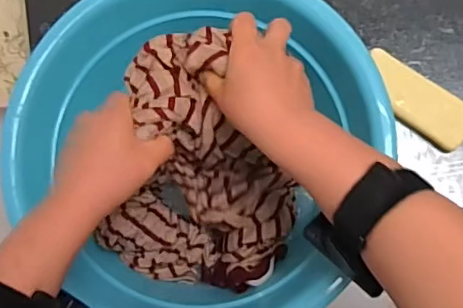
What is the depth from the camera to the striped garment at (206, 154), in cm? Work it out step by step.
Edges: (209, 26), (209, 284)
Actual span parallel to the image plane ≈ 24.2 cm
Apparent span = 284 - 26 = 258 px
Focal length ≈ 550 px
Depth = focal length · actual span / apparent span = 550 · 24.2 / 258 = 51.6 cm
